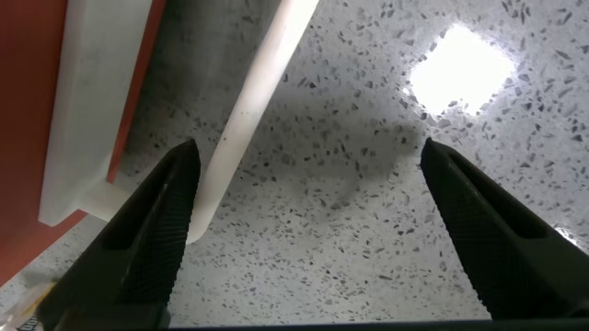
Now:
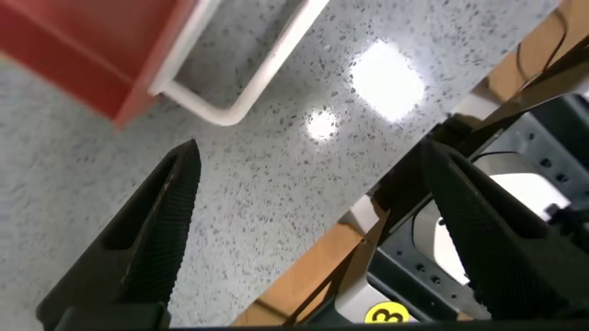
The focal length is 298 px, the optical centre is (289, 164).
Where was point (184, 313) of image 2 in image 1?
out of view
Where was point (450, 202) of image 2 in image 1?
on the gripper
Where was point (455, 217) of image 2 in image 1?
on the gripper
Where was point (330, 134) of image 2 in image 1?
hidden
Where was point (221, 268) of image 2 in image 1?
out of view
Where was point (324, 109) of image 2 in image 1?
hidden
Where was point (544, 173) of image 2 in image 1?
out of view
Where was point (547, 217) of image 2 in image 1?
out of view
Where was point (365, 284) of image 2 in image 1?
out of view
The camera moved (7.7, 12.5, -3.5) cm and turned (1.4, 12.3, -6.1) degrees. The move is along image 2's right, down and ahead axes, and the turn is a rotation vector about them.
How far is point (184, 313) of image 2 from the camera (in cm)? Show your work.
Same point in image 1: out of view, so can't triangulate
Depth ≈ 29.4 cm
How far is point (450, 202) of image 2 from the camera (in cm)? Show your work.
Same point in image 1: it moves with the camera, so can't triangulate
Depth ≈ 10.3 cm
